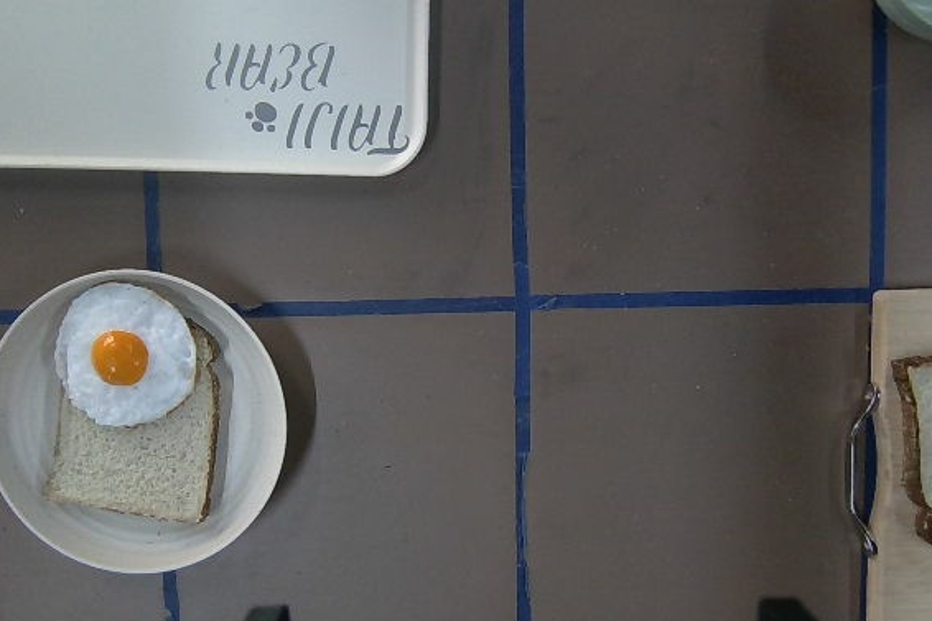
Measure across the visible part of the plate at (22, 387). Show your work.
True size ≈ 19.7 cm
Edges: (133, 270), (133, 572)
Size in pixels = 572 − 270 = 302 px
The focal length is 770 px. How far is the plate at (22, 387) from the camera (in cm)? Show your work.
Distance = focal length × true size ÷ size in pixels = 770 × 19.7 ÷ 302 = 50.2 cm
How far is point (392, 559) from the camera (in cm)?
52.7
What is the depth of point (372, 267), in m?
0.510
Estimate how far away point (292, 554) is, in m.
0.528
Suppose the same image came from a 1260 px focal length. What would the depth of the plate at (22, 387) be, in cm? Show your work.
Distance = focal length × true size ÷ size in pixels = 1260 × 19.7 ÷ 302 = 82.2 cm
